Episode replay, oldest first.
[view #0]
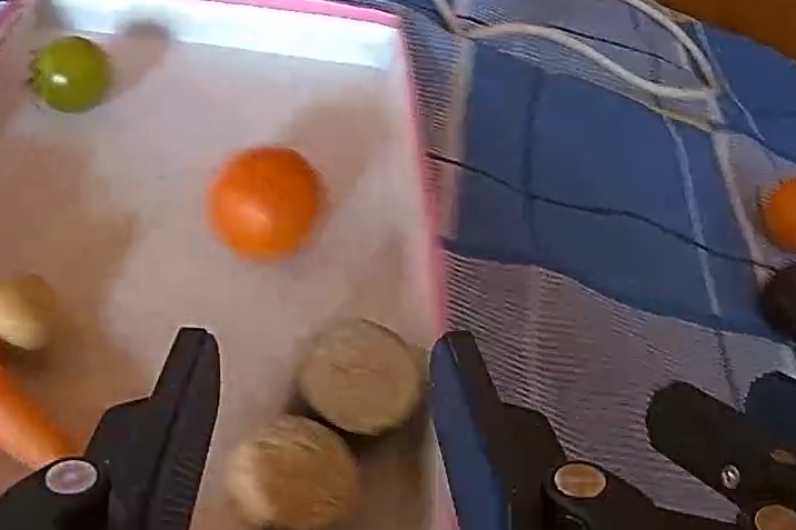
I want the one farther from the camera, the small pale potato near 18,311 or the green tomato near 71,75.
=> The green tomato.
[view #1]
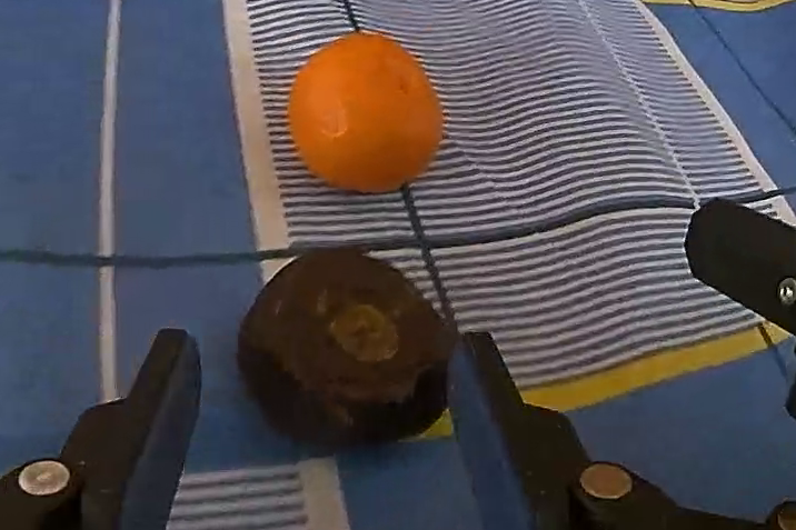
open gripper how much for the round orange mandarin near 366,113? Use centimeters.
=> 3.7 cm.
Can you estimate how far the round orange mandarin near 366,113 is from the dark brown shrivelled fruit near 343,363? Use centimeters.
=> 6.1 cm.
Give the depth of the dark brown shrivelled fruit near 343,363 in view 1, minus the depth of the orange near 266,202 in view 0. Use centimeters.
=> -9.3 cm.
